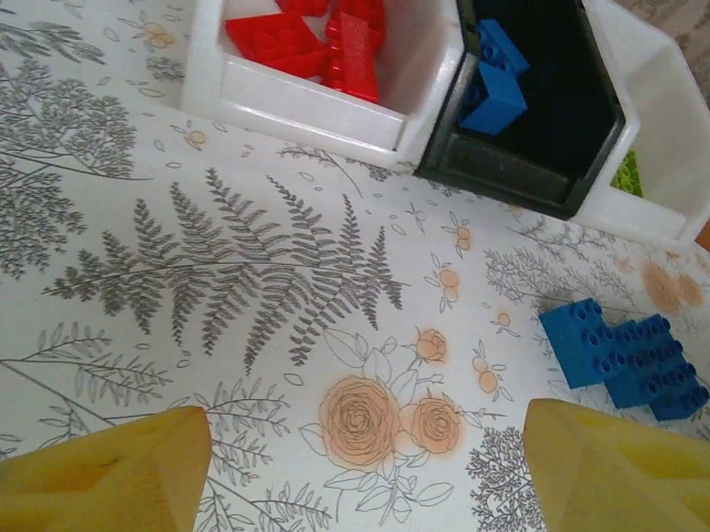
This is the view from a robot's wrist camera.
> A mislabeled point sits on the red studded plastic brick at (x=351, y=74) although it was supposed to mark the lime green lego at (x=627, y=180). Is the mistake an offset to the left or right?
a) left
b) right
a
> On a slide of this picture viewed from its reverse side, which way from the lime green lego at (x=627, y=180) is the red studded plastic brick at (x=351, y=74), right or left?
a) left
b) right
b
